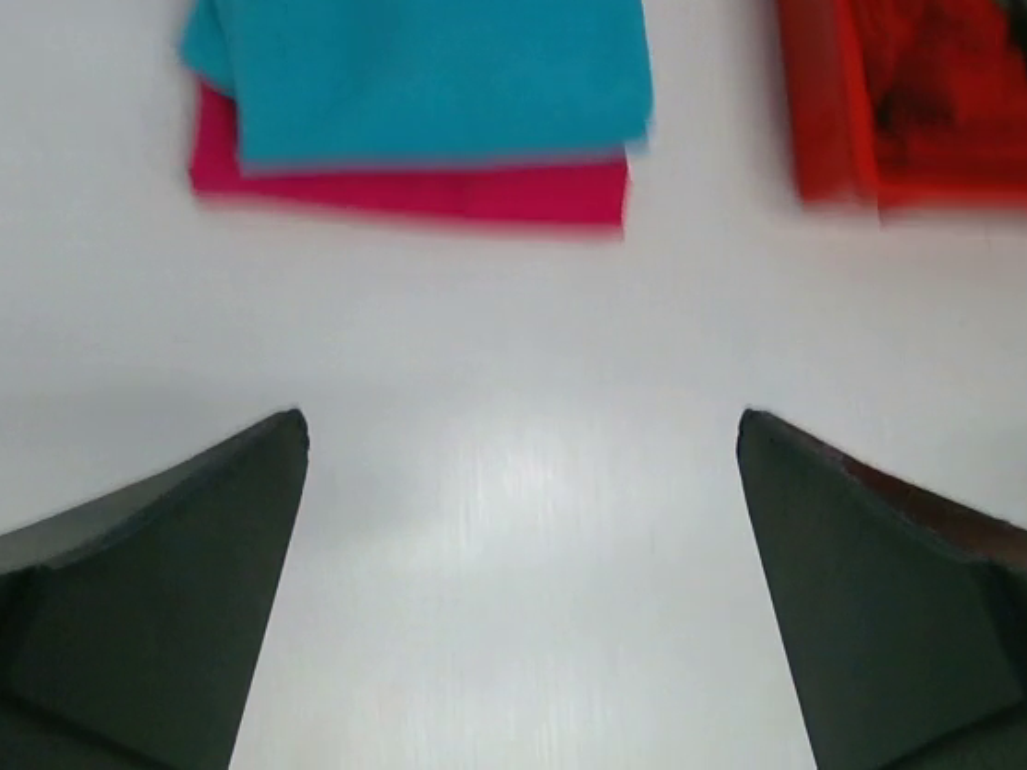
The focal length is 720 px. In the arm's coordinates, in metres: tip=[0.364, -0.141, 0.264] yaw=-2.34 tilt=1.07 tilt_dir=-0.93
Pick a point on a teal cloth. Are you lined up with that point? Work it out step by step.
Teal cloth: pixel (447, 24)
Going straight down, the gripper lands at: (383, 449)
Gap right in the picture: about 0.019 m
Gap up in the picture: about 0.215 m
Picture right, in the arm's axes = (cos(yaw), sin(yaw)) = (cos(-2.34), sin(-2.34)) = (-0.696, -0.718)
Picture up, in the arm's axes = (-sin(yaw), cos(yaw)) = (0.718, -0.696)
Move = gap right * picture right + gap up * picture up = 0.019 * (-0.696, -0.718) + 0.215 * (0.718, -0.696) = (0.141, -0.163) m
Target = tip + move = (0.364, -0.141) + (0.141, -0.163) = (0.505, -0.304) m
Length of the move = sqrt(0.141^2 + (-0.163)^2) = 0.216 m
Lined up (within 0.02 m)? 0.216 >= 0.02, so no
